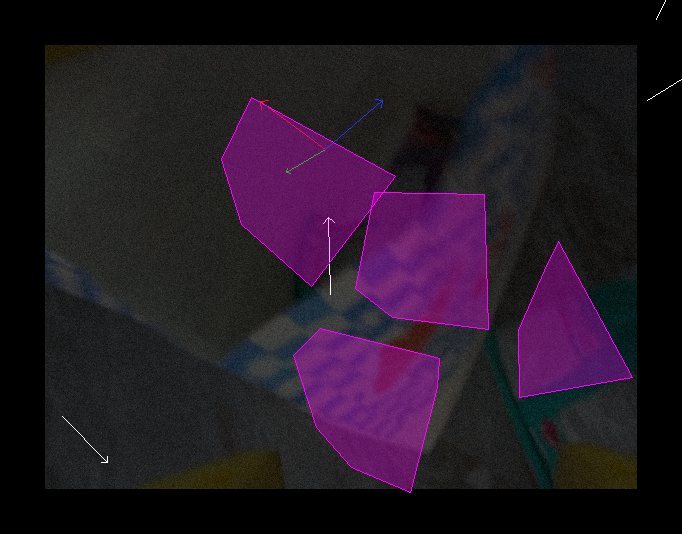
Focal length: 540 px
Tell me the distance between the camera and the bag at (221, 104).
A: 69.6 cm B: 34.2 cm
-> B
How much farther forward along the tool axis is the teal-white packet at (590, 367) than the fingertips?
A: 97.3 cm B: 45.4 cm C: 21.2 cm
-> C
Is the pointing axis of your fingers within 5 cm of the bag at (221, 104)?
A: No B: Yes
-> A
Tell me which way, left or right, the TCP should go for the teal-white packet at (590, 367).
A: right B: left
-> A
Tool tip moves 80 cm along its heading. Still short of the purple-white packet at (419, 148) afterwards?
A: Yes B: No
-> B
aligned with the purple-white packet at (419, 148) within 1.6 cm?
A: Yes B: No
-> B
